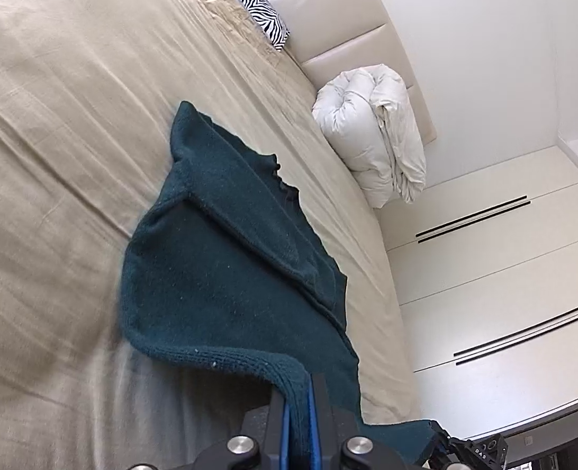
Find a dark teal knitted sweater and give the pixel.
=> [222, 269]
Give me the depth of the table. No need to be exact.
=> I'd need a view that shows the table, and this one doesn't.
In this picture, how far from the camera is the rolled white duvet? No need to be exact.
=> approximately 139 centimeters
